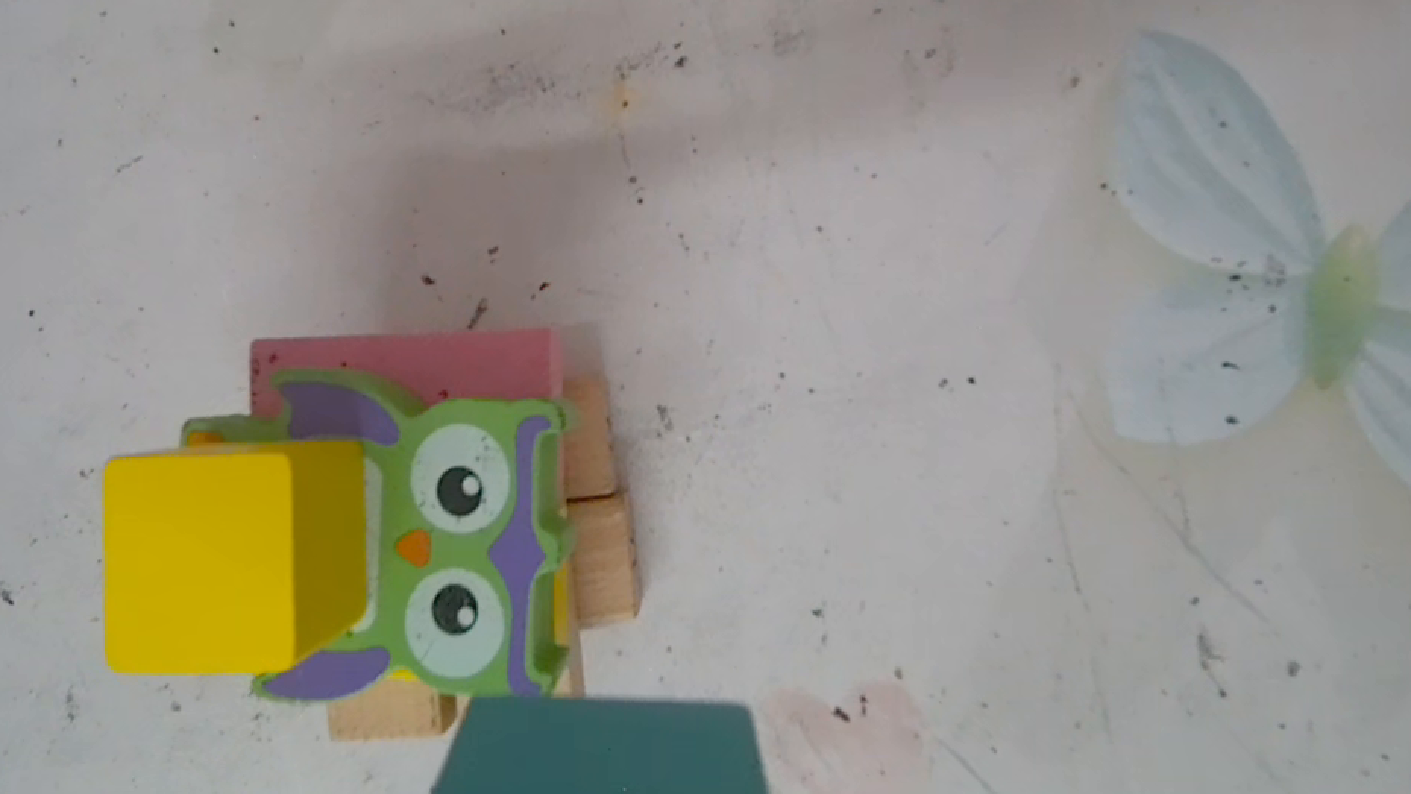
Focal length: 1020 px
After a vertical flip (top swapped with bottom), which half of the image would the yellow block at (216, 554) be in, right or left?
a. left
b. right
a. left
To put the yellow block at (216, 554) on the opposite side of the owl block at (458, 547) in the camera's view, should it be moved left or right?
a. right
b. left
a. right
